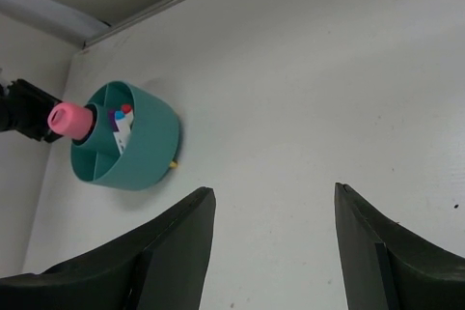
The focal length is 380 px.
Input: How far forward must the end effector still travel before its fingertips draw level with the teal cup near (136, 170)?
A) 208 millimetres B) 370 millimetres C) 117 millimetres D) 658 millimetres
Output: A
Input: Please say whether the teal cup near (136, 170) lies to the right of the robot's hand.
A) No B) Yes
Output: A
